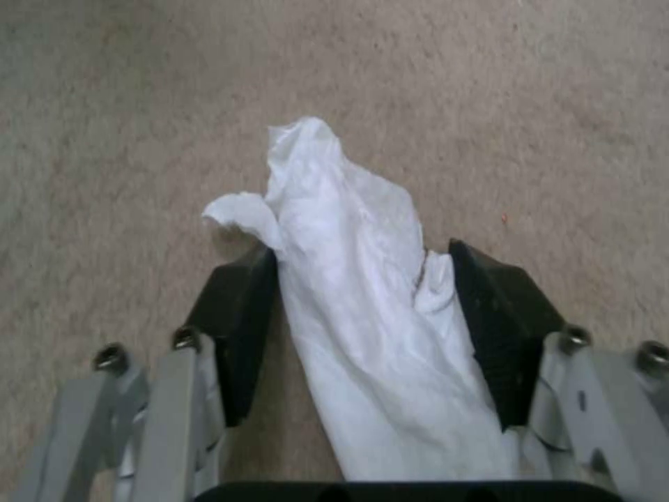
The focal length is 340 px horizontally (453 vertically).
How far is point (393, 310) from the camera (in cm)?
12.4
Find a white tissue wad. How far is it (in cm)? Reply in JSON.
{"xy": [377, 323], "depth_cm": 12.2}
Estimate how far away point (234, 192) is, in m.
0.15
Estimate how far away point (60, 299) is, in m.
0.13
